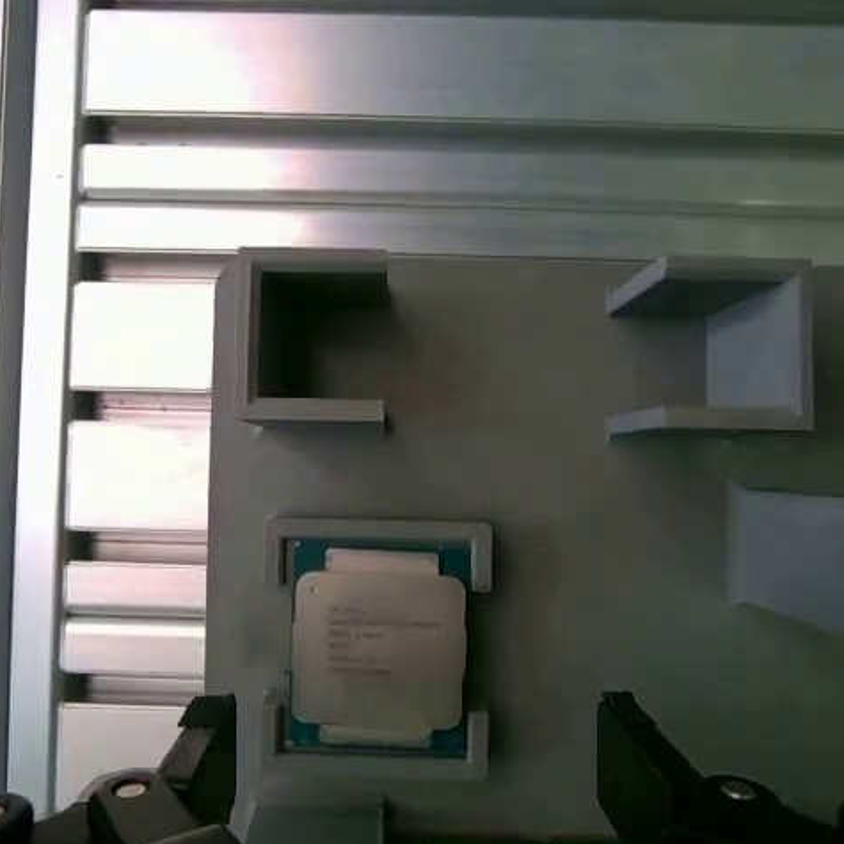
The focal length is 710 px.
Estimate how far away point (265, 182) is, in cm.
20.2
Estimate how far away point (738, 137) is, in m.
0.201
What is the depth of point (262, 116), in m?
0.202
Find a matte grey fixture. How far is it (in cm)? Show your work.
Position in the image: (750, 306)
Endpoints: (708, 258), (708, 429)
Apparent span = 429 − 258 = 171 px
Physical span ≈ 3.8 cm
Depth = focal length × physical span / apparent span = 710 × 3.8 / 171 = 15.8 cm
